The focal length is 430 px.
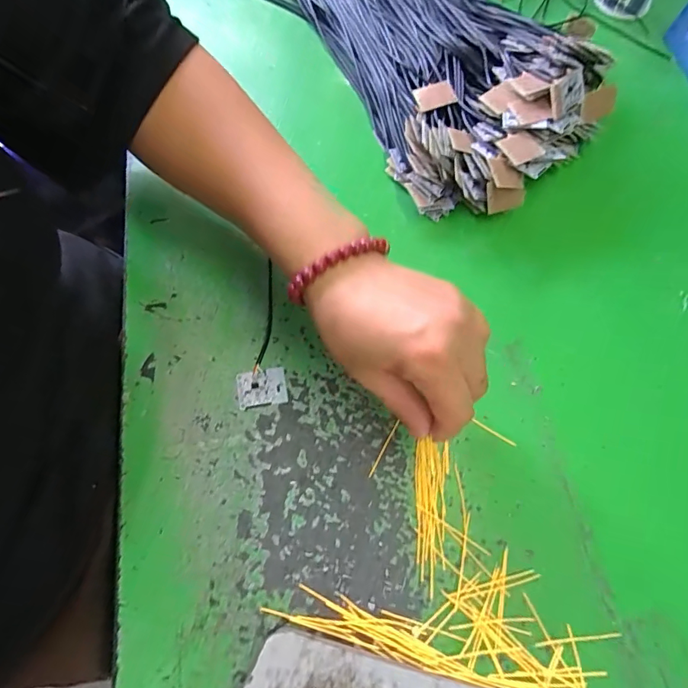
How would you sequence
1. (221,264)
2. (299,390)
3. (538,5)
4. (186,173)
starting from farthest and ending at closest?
1. (538,5)
2. (221,264)
3. (299,390)
4. (186,173)

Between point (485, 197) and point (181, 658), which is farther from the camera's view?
point (485, 197)

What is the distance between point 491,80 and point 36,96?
33.3 cm

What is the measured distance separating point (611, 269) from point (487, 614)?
278 mm

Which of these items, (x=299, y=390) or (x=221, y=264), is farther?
(x=221, y=264)

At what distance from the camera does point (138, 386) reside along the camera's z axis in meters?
0.29

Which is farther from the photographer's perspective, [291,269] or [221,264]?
[221,264]

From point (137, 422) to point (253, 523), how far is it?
0.10m

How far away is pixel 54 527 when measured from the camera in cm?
27.5

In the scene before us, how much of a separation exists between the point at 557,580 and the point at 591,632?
3.1 cm

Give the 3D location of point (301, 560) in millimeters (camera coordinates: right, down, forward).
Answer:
(-25, 128, 269)

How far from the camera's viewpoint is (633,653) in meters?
0.26

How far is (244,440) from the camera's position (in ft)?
0.94

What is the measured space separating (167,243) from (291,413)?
6.46 inches

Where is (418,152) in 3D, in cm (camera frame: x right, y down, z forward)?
(6.0, -15.4, 33.7)

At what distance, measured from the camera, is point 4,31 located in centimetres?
20.8

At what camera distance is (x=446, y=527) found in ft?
0.91

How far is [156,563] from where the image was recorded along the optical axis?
26.3 cm

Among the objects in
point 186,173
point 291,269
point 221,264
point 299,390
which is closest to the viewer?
point 291,269

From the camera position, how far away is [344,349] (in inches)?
9.02

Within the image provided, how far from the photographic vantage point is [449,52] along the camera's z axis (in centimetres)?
37.7

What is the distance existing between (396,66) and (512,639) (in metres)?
0.44

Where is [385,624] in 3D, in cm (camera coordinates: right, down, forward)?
(2.4, 15.9, 26.0)
